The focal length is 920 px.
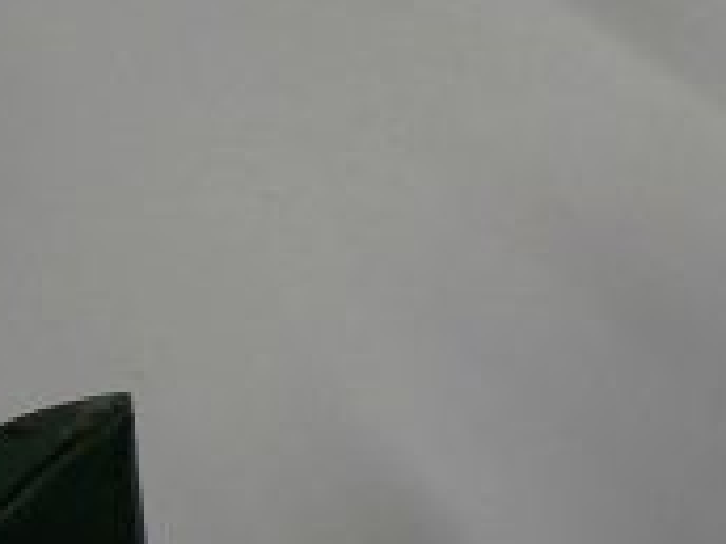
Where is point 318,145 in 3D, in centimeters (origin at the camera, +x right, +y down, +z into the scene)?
(-0.9, -2.8, 21.1)

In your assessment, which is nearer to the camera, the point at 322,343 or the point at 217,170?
the point at 322,343

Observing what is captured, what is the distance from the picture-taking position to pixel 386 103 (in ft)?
0.703

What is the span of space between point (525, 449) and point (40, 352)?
10.2 cm

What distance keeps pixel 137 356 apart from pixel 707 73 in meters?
0.132

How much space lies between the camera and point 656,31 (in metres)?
0.206

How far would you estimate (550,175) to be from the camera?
188 mm

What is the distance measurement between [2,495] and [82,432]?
1.1 centimetres

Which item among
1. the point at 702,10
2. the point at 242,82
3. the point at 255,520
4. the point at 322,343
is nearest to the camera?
the point at 255,520

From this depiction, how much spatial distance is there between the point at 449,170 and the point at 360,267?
2.9 centimetres

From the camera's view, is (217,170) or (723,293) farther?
(217,170)

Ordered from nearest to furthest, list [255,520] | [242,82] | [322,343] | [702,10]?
[255,520], [322,343], [702,10], [242,82]

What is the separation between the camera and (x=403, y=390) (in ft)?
0.540

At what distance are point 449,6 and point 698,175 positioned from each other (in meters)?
0.083

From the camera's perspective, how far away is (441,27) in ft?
0.743

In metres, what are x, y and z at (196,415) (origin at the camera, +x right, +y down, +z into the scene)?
(-0.030, 0.027, 0.174)

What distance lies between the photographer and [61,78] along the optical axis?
0.254 m

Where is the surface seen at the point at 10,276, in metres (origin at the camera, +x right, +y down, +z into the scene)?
(-0.075, 0.002, 0.211)

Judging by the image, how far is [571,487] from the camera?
14.4 centimetres

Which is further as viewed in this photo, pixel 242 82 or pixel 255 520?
pixel 242 82

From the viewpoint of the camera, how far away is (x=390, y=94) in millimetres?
216

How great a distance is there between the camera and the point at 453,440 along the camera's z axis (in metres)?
0.155

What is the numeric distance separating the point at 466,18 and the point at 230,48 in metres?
0.060
